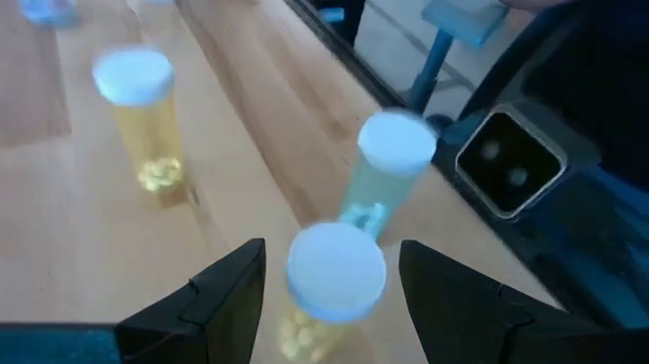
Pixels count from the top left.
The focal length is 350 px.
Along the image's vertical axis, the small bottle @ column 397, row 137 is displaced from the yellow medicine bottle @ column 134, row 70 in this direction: down.
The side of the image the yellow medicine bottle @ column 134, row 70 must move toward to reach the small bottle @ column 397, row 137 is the right.
